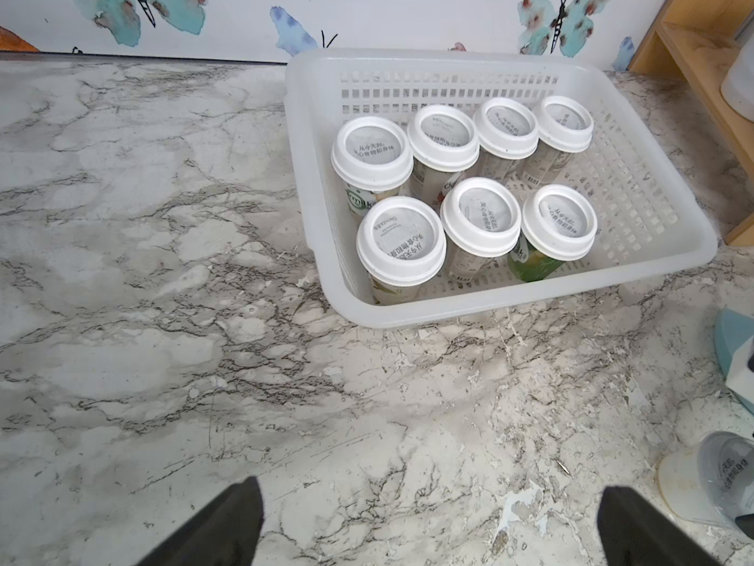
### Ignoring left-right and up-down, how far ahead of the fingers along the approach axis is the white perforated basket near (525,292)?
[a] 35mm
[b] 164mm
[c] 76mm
[b] 164mm

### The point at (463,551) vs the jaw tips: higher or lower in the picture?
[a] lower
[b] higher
[a] lower

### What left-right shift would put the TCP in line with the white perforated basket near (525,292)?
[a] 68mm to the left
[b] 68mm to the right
[b] 68mm to the right

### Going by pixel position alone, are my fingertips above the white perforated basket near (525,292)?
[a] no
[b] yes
[a] no

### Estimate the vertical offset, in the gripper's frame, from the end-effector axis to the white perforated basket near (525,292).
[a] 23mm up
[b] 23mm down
[b] 23mm down

